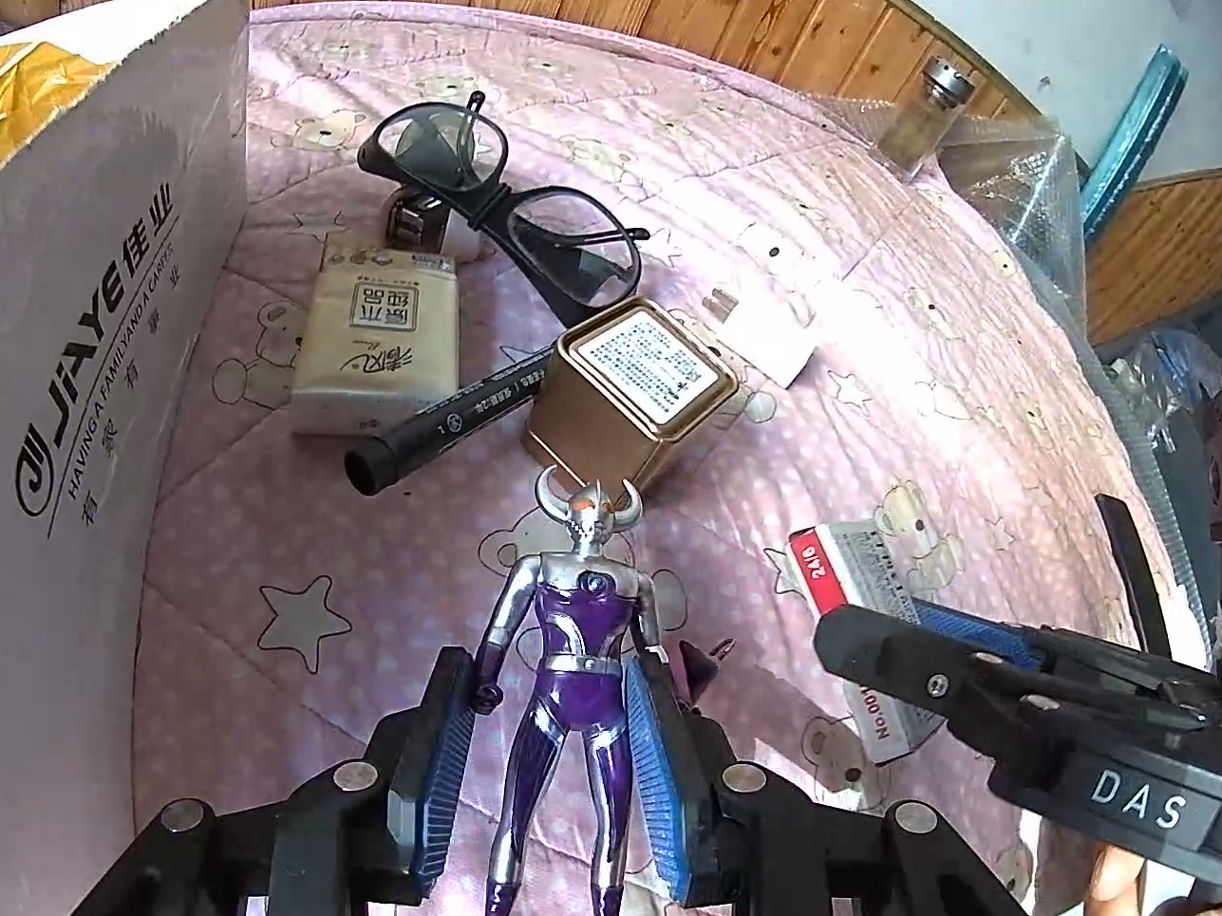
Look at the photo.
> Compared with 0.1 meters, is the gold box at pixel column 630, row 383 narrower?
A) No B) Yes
B) Yes
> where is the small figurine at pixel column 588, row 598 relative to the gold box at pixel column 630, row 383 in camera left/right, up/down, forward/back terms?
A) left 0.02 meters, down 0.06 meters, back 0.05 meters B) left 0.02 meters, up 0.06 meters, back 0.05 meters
A) left 0.02 meters, down 0.06 meters, back 0.05 meters
